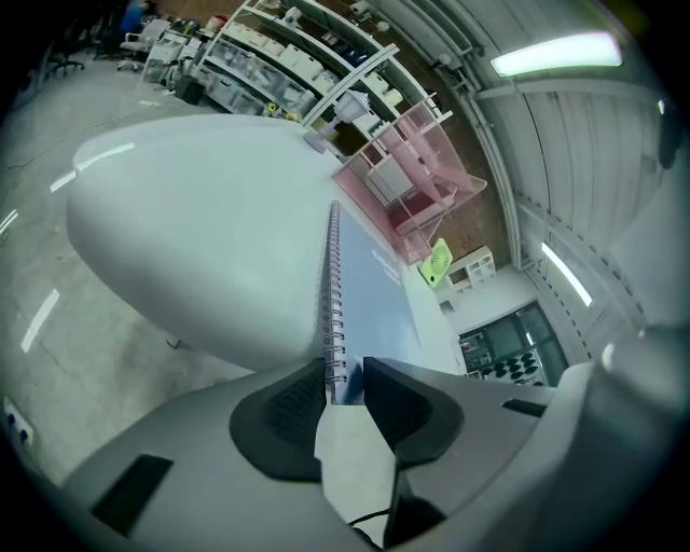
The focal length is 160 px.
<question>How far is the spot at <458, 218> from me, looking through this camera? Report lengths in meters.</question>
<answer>2.646 meters</answer>
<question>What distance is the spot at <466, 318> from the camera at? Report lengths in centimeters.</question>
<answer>335.0 centimeters</answer>
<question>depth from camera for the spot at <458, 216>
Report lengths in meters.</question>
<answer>2.618 meters</answer>
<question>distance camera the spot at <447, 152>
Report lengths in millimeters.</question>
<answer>281 millimeters</answer>
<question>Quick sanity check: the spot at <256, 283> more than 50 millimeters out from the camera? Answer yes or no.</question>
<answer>yes</answer>
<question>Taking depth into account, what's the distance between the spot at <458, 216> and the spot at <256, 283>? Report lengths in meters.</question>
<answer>3.588 meters</answer>
